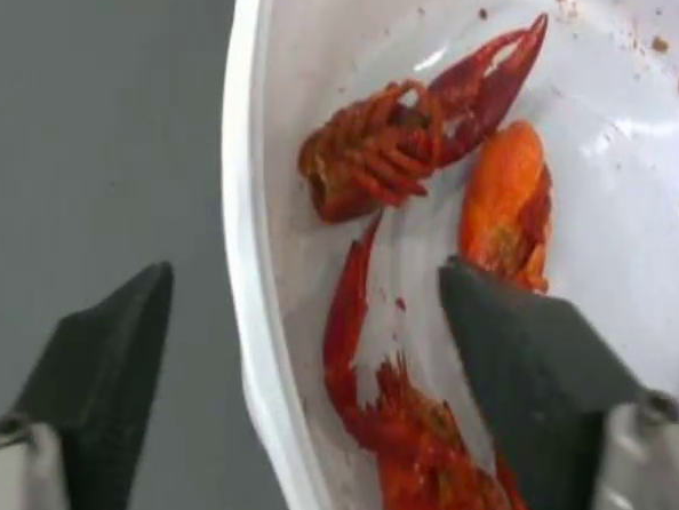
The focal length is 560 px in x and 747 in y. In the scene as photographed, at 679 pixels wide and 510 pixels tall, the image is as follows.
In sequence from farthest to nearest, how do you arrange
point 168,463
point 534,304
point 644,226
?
point 644,226, point 168,463, point 534,304

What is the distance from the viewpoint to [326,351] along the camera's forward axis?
0.18 meters

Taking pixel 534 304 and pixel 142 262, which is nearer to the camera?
pixel 534 304

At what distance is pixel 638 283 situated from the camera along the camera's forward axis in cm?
21.9

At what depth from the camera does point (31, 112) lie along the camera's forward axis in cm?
17.9

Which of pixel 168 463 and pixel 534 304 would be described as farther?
pixel 168 463

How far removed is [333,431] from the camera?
180 mm

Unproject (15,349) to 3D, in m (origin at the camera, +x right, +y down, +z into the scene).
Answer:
(-0.102, 0.023, 0.163)

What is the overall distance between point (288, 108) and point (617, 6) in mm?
140

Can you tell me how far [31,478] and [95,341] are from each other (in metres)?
0.03

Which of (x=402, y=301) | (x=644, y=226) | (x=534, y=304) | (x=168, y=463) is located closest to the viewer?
(x=534, y=304)

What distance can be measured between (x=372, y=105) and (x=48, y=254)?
0.11m

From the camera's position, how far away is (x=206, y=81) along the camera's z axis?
19.6cm

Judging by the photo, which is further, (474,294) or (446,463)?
(446,463)

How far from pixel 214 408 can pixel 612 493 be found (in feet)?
0.39

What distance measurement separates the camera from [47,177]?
17.6cm

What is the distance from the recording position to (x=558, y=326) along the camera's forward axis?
100 mm

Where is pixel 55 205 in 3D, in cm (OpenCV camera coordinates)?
(-9.6, -1.3, 17.5)

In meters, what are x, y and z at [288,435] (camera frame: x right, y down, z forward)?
(-0.009, 0.022, 0.090)

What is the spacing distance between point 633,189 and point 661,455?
0.550 feet

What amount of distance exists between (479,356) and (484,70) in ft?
0.37

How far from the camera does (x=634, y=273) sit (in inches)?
8.63

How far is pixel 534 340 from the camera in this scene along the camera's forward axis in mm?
97
